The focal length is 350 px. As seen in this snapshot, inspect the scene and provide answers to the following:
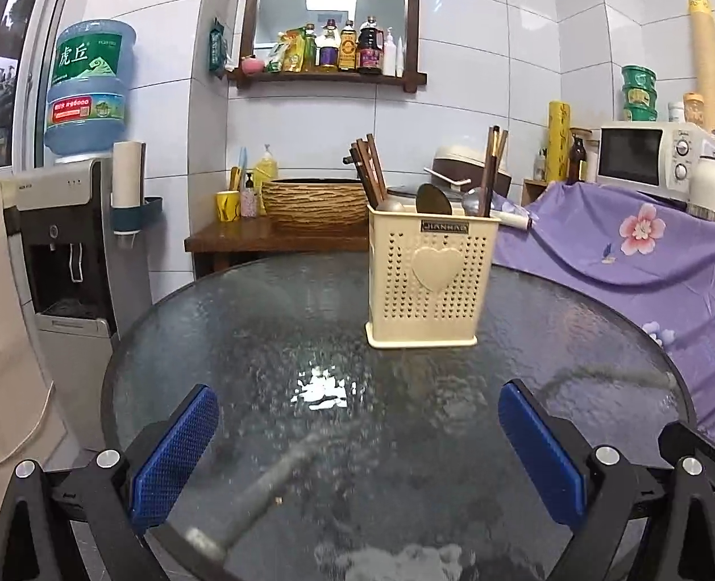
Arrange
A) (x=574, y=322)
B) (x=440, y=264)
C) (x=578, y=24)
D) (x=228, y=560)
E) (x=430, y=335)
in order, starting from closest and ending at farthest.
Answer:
(x=228, y=560) < (x=440, y=264) < (x=430, y=335) < (x=574, y=322) < (x=578, y=24)

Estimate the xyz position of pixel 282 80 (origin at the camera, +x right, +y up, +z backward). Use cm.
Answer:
(-29.0, 80.7, -114.7)

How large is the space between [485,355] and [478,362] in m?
0.02

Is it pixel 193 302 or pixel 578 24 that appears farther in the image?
pixel 578 24

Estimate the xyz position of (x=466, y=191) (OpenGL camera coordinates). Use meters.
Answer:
(0.360, 0.327, -1.084)

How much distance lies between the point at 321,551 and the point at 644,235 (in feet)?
3.37

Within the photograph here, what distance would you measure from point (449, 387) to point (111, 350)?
34.38 inches

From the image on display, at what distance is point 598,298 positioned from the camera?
75.8 cm

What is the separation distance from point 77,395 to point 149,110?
2.999ft

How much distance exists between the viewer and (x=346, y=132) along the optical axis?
1.28 m

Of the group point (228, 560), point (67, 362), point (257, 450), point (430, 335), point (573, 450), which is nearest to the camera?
point (573, 450)

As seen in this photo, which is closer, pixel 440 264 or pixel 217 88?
pixel 440 264

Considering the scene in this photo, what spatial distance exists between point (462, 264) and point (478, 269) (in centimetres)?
2.3

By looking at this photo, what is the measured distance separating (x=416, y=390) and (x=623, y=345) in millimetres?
345

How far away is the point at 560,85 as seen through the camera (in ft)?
4.08

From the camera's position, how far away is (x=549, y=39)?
1.16m

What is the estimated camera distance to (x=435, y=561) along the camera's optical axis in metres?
0.16

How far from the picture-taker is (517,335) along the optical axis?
43.9 cm

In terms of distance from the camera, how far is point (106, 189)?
676 millimetres

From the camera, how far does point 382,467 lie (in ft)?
0.77

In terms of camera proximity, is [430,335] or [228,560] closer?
[228,560]

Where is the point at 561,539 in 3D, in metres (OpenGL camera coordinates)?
(0.134, -0.165, -0.156)

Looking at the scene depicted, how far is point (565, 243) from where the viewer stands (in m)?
0.92
